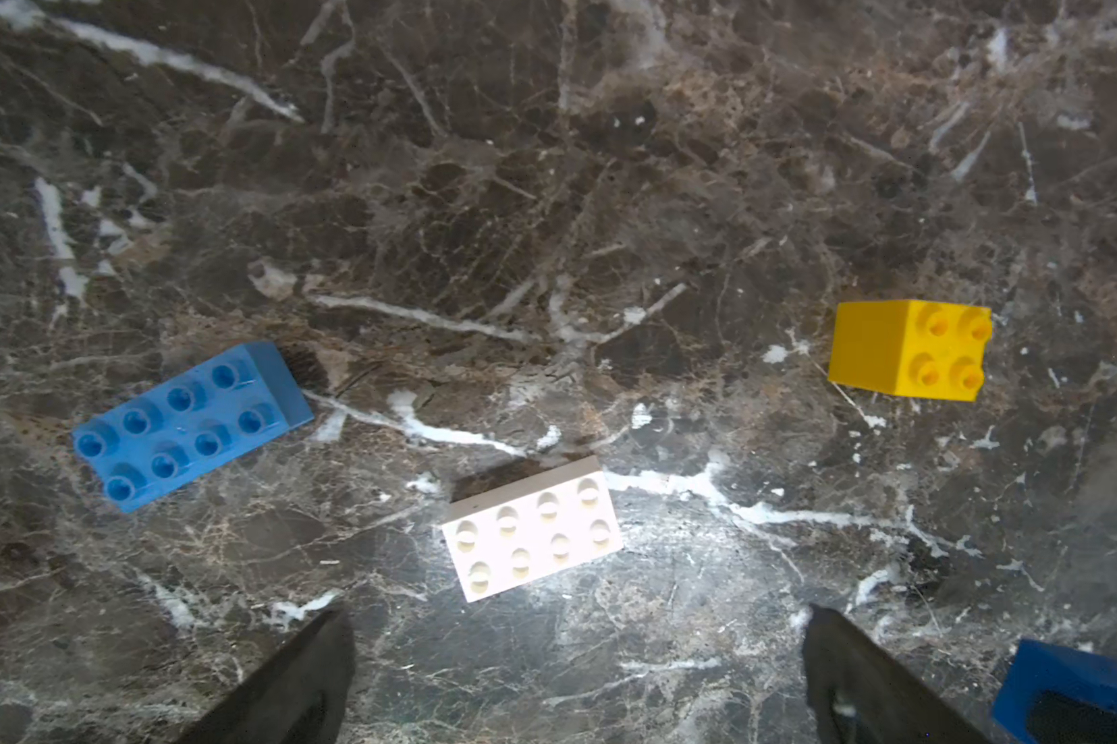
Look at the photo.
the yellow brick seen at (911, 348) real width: 0.032m
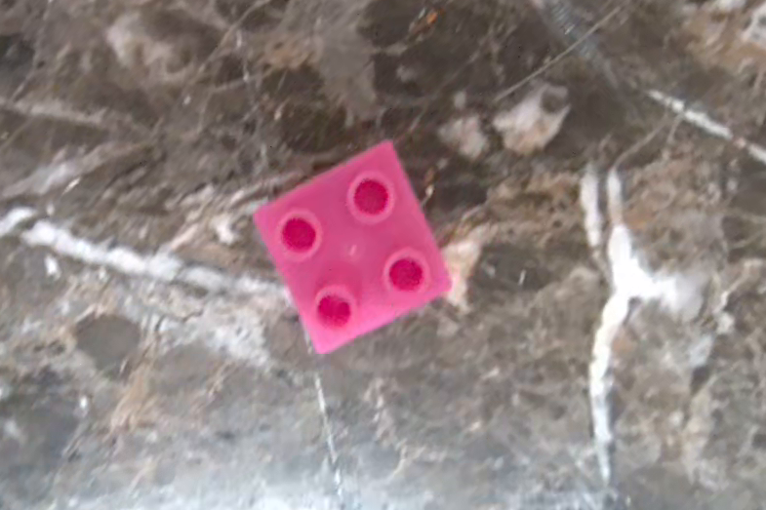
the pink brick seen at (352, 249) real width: 0.032m
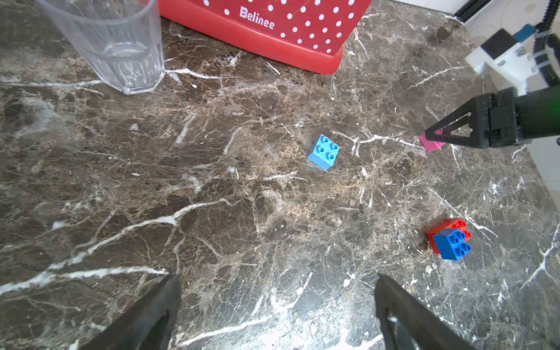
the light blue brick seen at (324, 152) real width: 0.037m
